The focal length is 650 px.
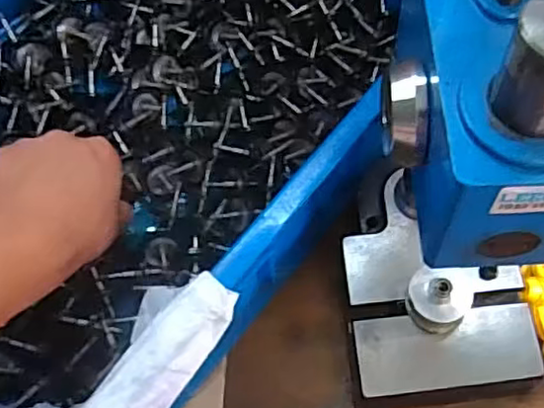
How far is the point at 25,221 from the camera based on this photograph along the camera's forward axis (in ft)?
1.18

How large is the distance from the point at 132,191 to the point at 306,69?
17.6 centimetres

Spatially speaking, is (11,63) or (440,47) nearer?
(440,47)

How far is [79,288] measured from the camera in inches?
18.46

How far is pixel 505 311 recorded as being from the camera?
0.42m

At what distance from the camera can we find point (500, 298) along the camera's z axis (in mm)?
444

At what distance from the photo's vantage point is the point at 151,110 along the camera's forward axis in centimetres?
54.3

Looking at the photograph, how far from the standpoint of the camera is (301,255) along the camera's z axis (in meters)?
0.50

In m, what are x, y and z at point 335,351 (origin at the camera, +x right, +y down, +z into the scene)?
(0.047, 0.109, 0.473)

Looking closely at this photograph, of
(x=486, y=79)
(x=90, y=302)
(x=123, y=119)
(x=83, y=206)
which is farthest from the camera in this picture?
(x=123, y=119)

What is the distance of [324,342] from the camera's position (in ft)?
1.57

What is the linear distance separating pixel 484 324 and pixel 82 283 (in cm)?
27.7

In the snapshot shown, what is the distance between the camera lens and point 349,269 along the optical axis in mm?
449

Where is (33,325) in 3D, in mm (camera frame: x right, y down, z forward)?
(-156, 81, 457)

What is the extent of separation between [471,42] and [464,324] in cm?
23.1

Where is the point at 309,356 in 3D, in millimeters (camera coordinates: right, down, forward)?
(28, 113, 478)

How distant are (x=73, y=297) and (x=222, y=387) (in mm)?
119

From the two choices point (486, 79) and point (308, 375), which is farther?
point (308, 375)

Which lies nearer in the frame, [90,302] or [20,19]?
[90,302]

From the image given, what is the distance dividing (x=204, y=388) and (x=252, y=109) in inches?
8.75

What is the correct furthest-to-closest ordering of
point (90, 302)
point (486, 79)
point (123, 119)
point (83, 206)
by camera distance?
point (123, 119)
point (90, 302)
point (83, 206)
point (486, 79)

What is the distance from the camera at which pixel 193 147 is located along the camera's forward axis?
0.53m

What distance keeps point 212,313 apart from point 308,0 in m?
0.33
